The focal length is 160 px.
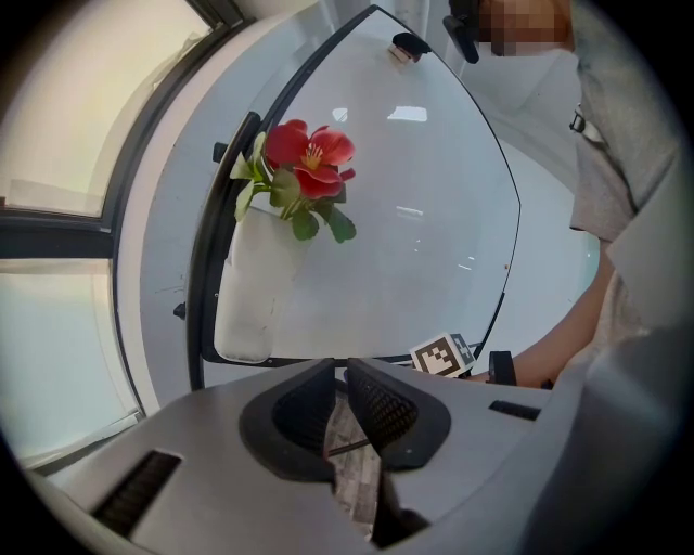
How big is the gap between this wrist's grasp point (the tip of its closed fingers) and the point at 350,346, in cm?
20.6

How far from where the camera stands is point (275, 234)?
12.4 cm

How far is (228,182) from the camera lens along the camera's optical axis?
0.466 feet

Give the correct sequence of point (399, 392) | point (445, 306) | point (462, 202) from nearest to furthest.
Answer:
point (399, 392) → point (462, 202) → point (445, 306)

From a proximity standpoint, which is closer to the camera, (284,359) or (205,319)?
(205,319)

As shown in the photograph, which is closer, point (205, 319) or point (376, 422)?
point (376, 422)

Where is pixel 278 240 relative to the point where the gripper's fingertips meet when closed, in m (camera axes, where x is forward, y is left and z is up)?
(0.017, 0.064, 0.084)

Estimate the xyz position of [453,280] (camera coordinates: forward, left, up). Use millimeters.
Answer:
(411, -303, -7)

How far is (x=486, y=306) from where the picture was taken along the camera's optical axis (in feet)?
2.05

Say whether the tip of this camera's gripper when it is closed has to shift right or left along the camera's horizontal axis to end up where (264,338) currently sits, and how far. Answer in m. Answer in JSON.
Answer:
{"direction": "left", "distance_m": 0.091}

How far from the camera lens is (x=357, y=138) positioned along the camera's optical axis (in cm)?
20.3

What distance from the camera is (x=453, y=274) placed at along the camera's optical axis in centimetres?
40.5

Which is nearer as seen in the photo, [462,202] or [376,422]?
[376,422]

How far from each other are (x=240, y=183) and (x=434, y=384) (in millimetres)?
240

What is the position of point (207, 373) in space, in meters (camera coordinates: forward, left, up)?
(0.195, 0.224, -0.155)

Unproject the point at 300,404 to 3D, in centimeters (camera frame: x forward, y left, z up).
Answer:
(6.8, 2.2, -6.4)

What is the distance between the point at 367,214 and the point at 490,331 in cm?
104.9

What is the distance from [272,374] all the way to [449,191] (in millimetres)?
450

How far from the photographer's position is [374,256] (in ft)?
0.89

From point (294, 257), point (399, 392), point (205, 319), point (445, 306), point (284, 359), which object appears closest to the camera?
point (399, 392)

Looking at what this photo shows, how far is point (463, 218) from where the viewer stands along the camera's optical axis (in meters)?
0.37

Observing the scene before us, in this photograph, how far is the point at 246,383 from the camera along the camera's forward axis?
0.07 metres

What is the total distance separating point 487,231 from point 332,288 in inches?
23.17

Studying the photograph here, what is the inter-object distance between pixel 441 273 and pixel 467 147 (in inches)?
14.66

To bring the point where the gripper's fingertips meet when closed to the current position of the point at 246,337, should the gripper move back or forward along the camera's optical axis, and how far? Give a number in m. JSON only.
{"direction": "forward", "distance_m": 0.032}

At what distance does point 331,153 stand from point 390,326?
32.5 cm

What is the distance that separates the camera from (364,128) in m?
0.20
